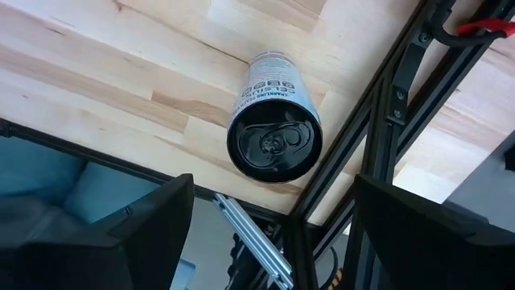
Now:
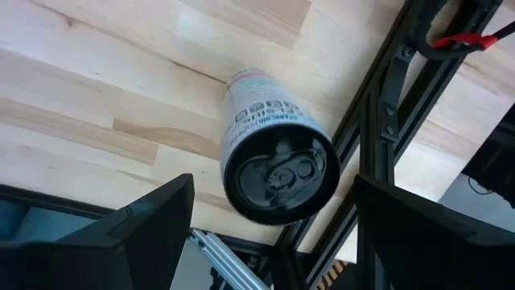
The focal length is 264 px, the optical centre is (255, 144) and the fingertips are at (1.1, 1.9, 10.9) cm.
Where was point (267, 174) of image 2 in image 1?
[262, 140]
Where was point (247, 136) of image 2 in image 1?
[245, 108]
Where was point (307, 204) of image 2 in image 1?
[297, 168]
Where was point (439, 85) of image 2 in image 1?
[460, 72]
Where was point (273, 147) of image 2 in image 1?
[266, 118]
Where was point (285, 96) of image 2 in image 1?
[288, 77]
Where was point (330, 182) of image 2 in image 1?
[315, 150]
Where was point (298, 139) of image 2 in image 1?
[288, 113]
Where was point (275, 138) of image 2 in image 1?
[268, 110]
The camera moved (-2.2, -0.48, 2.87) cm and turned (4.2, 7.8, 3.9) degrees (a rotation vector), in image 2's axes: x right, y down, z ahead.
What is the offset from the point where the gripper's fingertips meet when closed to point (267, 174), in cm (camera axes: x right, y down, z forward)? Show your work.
In image 1: (262, 140)
Lens distortion: small
With the camera's turn undone = (262, 140) rotated by (-4.2, -7.8, -3.9) degrees = (226, 160)
Shift in x = 226 − 267 = -41 px
Pixels from centre = 226 − 255 = -29 px
Depth = (focal length × move right − pixels from centre × move ahead) ÷ shift = (264 × (-2.2) − (-29) × 2.87) ÷ (-41) = (-580.8 − (-83.23)) ÷ (-41) = -497.57 ÷ (-41) = 12.1 cm
Right of the camera = (x − centre x) × depth ÷ focal length = (267 − 255) × 12.1 ÷ 264 = 0.5 cm
Down from the camera = (y − centre y) × depth ÷ focal length = (174 − 144) × 12.1 ÷ 264 = 1.4 cm
From the fingertips = (right, down, depth) − fingertips = (0.5, 1.4, 12.1) − (1.1, 1.9, 10.9) = (-0.6, -0.5, 1.2) cm
Is that point where the fingertips would close? maybe
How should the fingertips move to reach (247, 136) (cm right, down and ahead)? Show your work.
In image 1: (245, 108)
Lens distortion: small
With the camera's turn undone = (245, 108) rotated by (-4.2, -7.8, -3.9) degrees = (207, 129)
Shift in x = 207 − 247 = -40 px
Pixels from centre = 207 − 255 = -48 px
Depth = (focal length × move right − pixels from centre × move ahead) ÷ shift = (264 × (-2.2) − (-48) × 2.87) ÷ (-40) = (-580.8 − (-137.76)) ÷ (-40) = -443.04 ÷ (-40) = 11.1 cm
Right of the camera = (x − centre x) × depth ÷ focal length = (247 − 255) × 11.1 ÷ 264 = -0.3 cm
Down from the camera = (y − centre y) × depth ÷ focal length = (136 − 144) × 11.1 ÷ 264 = -0.3 cm
From the fingertips = (right, down, depth) − fingertips = (-0.3, -0.3, 11.1) − (1.1, 1.9, 10.9) = (-1.4, -2.2, 0.2) cm
Is that point where the fingertips would close? no
